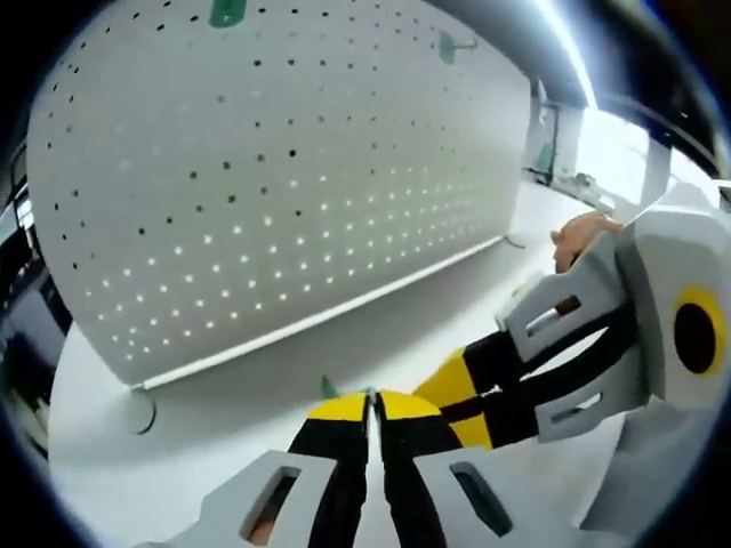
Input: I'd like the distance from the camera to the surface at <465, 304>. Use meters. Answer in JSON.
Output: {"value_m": 0.298}
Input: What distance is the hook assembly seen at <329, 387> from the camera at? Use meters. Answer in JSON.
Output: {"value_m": 0.192}
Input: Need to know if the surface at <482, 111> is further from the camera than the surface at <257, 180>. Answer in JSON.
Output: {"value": true}
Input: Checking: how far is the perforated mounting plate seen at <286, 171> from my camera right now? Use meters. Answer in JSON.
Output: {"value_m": 0.168}
